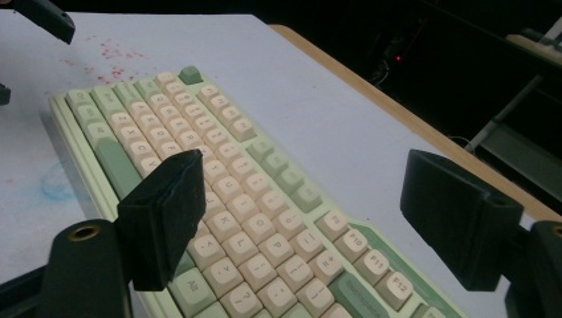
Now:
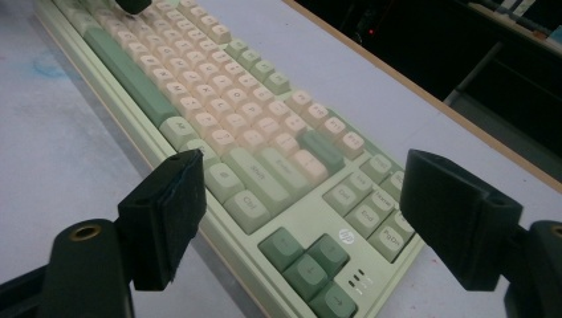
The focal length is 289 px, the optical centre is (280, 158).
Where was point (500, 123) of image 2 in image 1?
[546, 158]
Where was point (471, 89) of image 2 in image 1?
[510, 120]
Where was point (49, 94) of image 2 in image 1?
[53, 227]
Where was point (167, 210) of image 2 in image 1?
on the gripper
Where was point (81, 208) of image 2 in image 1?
out of view
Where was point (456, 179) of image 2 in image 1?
on the gripper
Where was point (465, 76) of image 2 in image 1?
[503, 106]
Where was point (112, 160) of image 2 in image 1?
out of view
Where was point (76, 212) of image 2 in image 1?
out of view
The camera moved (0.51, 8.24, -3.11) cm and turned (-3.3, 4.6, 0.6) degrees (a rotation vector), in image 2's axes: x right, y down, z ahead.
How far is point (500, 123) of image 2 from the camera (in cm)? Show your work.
In image 1: (546, 158)
Lens distortion: small
With the camera's turn undone = (546, 158) rotated by (3.3, -4.6, -0.6) degrees = (506, 139)
Disparity in y = 139 - 123 = 16 px
Pixels from centre = 139 - 158 = -19 px
Depth = (focal length × move down - pixels from centre × move ahead) / disparity = (289 × 8.24 - (-19) × (-3.11)) / 16 = (2381.36 - 59.09) / 16 = 2322.27 / 16 = 145.1 cm
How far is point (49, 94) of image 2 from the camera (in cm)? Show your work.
In image 1: (53, 227)
Lens distortion: small
With the camera's turn undone = (53, 227) rotated by (3.3, -4.6, -0.6) degrees = (17, 216)
Disparity in y = 216 - 94 = 122 px
Pixels from centre = 216 - 158 = 58 px
Depth = (focal length × move down - pixels from centre × move ahead) / disparity = (289 × 8.24 - 58 × (-3.11)) / 122 = (2381.36 - (-180.38)) / 122 = 2561.74 / 122 = 21.0 cm
